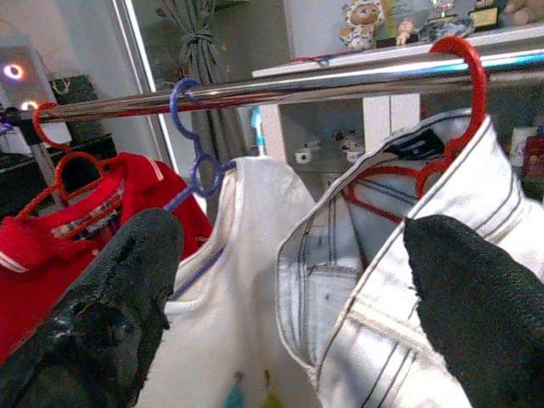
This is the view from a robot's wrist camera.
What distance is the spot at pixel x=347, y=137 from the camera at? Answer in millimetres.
The depth of the spot at pixel x=347, y=137 is 1010 mm.
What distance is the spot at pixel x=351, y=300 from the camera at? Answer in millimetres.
The depth of the spot at pixel x=351, y=300 is 188 mm.
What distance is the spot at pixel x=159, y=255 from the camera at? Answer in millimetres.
The depth of the spot at pixel x=159, y=255 is 85 mm.
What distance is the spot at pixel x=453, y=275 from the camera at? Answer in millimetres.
The depth of the spot at pixel x=453, y=275 is 80 mm.
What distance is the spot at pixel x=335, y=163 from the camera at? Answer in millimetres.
The depth of the spot at pixel x=335, y=163 is 957 mm.
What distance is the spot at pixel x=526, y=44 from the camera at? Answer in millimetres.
The depth of the spot at pixel x=526, y=44 is 157 mm.
